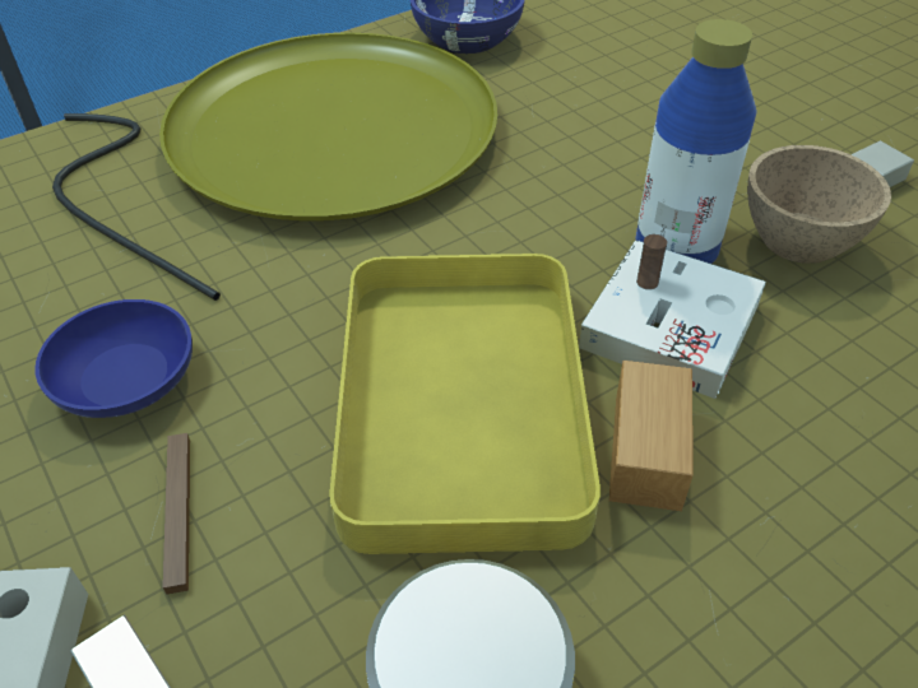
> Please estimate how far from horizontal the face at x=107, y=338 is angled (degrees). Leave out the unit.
32
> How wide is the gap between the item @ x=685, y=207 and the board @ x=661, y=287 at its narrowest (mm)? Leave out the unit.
5
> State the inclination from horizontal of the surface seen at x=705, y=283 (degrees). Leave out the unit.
0
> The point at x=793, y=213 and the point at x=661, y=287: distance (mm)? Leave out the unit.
140
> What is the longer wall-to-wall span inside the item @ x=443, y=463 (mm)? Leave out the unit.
185
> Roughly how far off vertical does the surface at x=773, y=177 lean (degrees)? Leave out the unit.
18
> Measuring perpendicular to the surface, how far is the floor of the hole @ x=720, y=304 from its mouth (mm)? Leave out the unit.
4
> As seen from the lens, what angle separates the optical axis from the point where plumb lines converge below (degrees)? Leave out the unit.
44
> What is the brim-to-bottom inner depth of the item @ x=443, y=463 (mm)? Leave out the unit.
24
